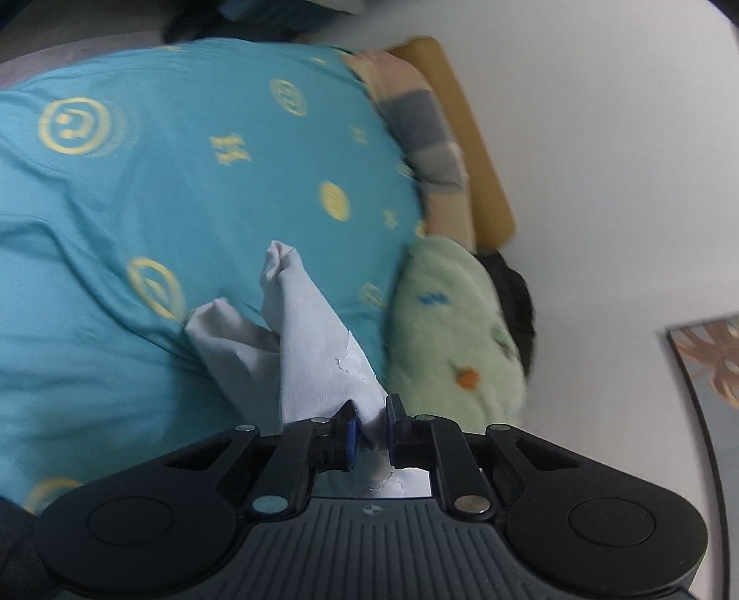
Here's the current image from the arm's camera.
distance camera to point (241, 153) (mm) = 383
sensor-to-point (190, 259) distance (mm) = 311
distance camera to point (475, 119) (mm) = 1029
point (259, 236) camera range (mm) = 400
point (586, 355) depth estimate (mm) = 1076
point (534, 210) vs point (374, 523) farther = point (534, 210)
